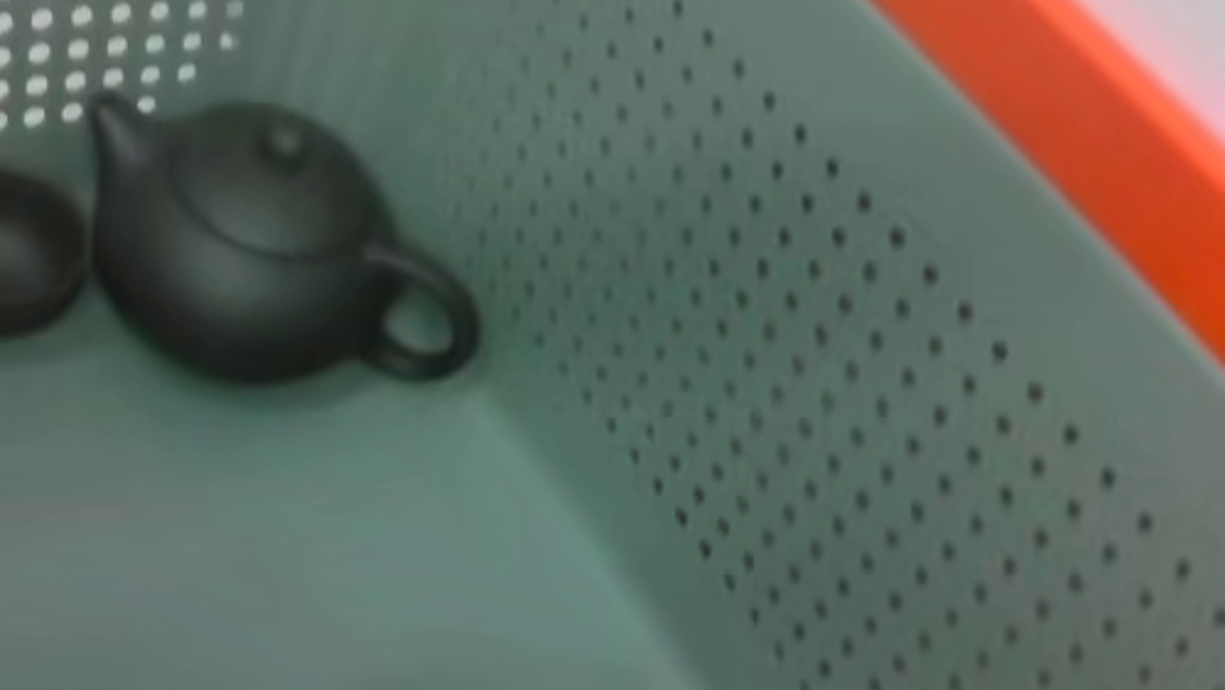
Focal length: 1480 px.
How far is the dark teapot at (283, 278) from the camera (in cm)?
40.0
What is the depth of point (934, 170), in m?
0.294
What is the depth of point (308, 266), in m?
0.381
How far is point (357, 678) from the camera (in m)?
0.363
